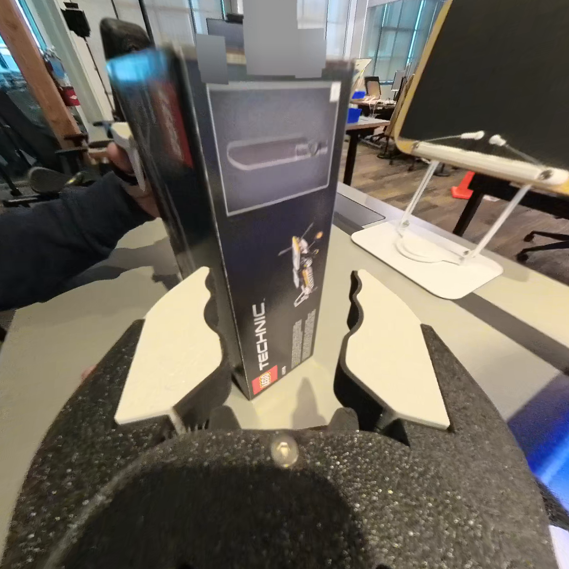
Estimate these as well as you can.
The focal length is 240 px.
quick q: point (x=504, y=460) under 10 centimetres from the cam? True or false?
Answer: true
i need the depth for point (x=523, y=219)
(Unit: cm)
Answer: 234.3 centimetres
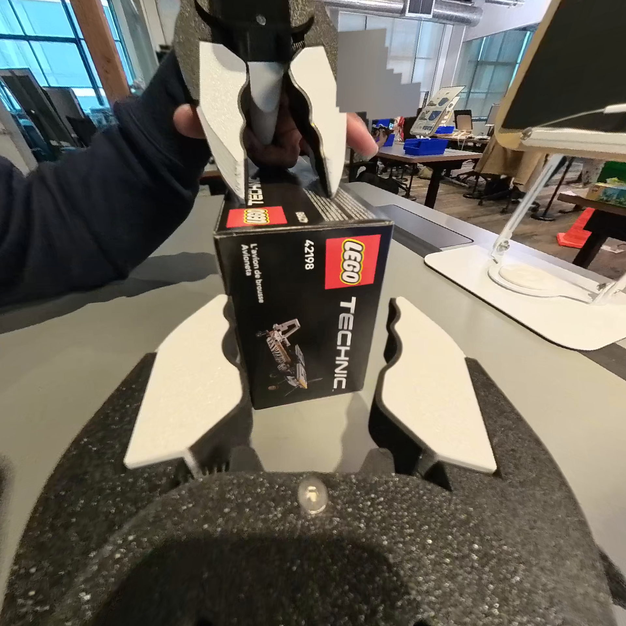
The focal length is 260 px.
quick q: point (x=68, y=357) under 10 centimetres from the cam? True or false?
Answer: false
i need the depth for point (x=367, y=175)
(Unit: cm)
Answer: 235.4 centimetres
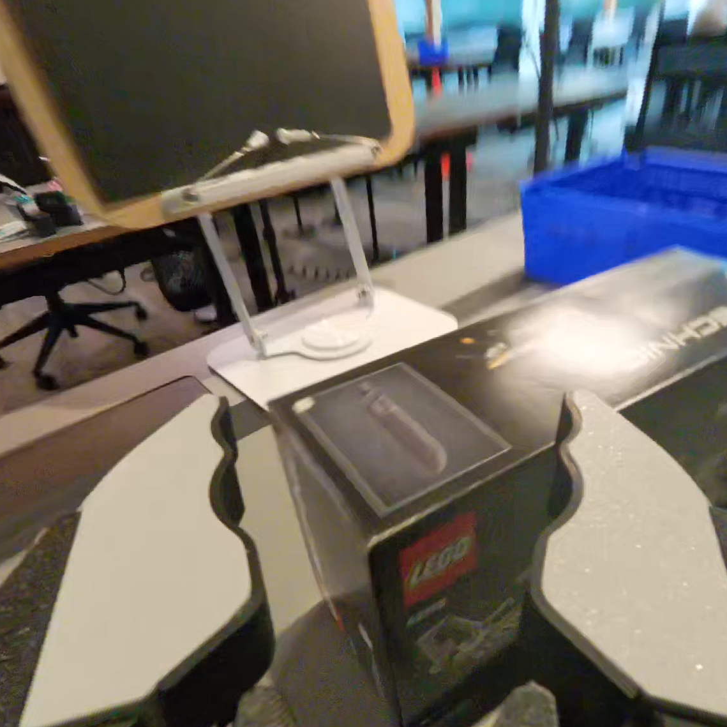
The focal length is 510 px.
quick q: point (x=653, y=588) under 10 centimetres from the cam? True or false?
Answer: true
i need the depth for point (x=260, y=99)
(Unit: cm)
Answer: 47.4 centimetres
